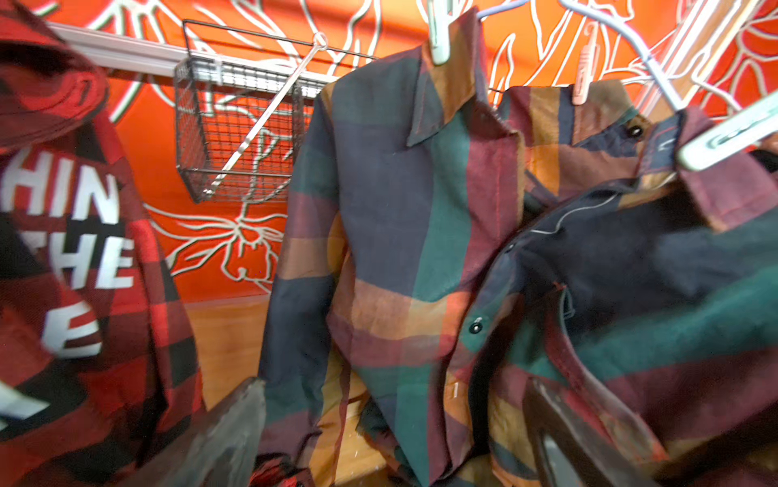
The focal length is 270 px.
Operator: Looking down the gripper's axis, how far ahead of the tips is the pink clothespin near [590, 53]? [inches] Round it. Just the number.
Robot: 11
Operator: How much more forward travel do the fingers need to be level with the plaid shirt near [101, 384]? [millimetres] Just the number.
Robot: 62
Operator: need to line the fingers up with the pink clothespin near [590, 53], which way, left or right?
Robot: right
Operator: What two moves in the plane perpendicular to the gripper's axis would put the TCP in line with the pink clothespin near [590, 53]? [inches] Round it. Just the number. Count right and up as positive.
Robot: 9, 5
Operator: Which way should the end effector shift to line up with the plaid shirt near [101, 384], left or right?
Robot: left
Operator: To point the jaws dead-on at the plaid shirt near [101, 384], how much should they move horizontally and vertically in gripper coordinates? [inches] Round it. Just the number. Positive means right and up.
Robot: -8, -3
